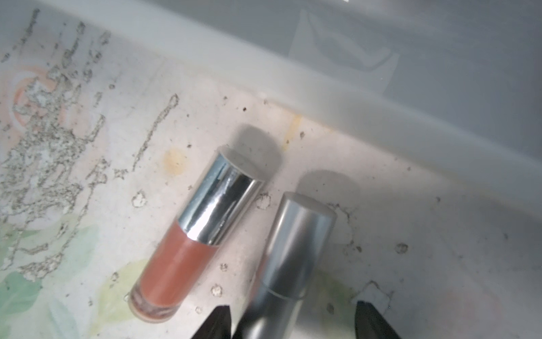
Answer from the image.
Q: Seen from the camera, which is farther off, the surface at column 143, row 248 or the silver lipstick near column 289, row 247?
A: surface at column 143, row 248
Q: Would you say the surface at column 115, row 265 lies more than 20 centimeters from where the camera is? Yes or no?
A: no
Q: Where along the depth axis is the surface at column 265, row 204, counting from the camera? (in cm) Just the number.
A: 10.6
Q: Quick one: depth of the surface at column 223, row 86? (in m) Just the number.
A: 0.108
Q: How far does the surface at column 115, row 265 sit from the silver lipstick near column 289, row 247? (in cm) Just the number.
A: 10.1
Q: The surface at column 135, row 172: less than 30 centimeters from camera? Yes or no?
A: yes
